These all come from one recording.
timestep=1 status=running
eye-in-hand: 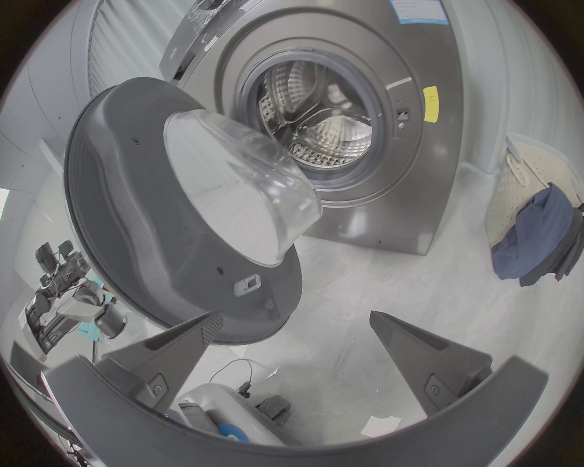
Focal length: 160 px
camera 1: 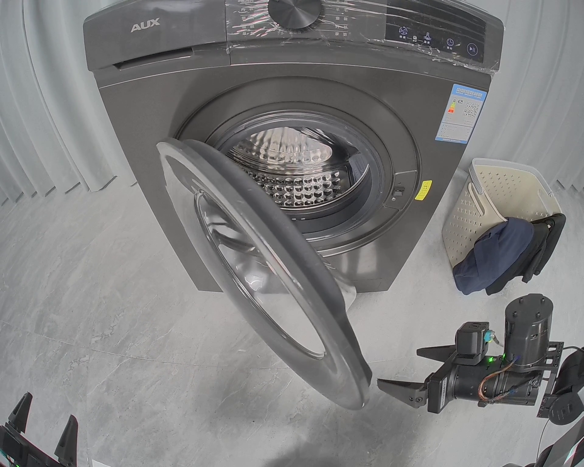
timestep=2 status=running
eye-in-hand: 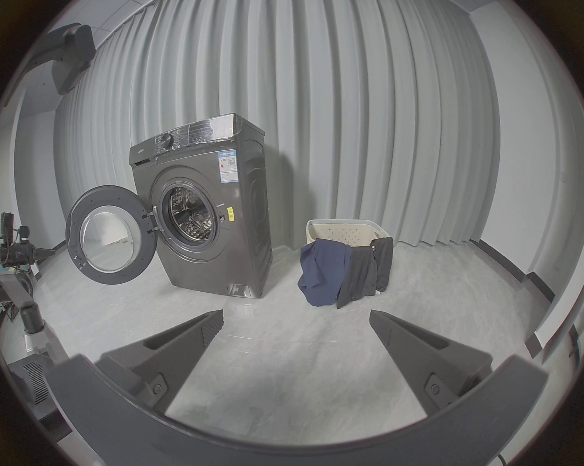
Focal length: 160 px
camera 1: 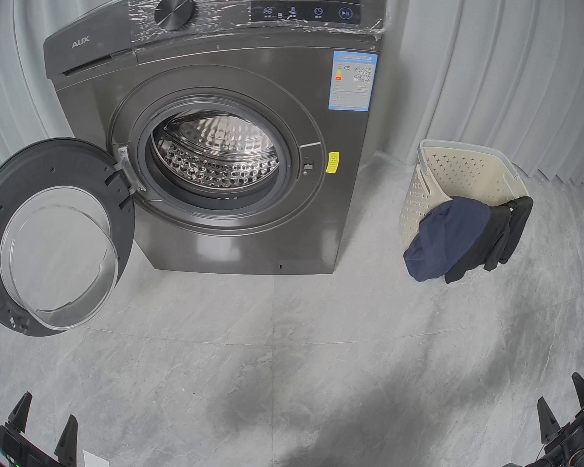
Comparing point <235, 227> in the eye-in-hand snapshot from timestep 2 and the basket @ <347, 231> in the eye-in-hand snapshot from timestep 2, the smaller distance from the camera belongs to point <235, 227> in the eye-in-hand snapshot from timestep 2.
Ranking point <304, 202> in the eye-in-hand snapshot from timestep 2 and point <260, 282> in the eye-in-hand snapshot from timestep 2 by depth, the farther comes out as point <304, 202> in the eye-in-hand snapshot from timestep 2.
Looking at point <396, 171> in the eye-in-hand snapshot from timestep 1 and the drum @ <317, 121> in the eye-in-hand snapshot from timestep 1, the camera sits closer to point <396, 171> in the eye-in-hand snapshot from timestep 1.
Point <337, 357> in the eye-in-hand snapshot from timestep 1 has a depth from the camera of 40.2 cm.
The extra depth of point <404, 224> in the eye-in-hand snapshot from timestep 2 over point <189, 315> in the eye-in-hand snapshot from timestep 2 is 51.4 cm.
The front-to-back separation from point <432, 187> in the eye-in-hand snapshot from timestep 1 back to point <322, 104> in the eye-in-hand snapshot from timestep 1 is 20.2 cm.
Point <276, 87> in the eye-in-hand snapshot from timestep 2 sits 81.1 cm from the camera.
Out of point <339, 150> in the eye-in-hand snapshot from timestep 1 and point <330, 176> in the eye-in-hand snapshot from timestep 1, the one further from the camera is point <339, 150> in the eye-in-hand snapshot from timestep 1.
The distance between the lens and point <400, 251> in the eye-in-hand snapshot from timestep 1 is 47.8 cm.
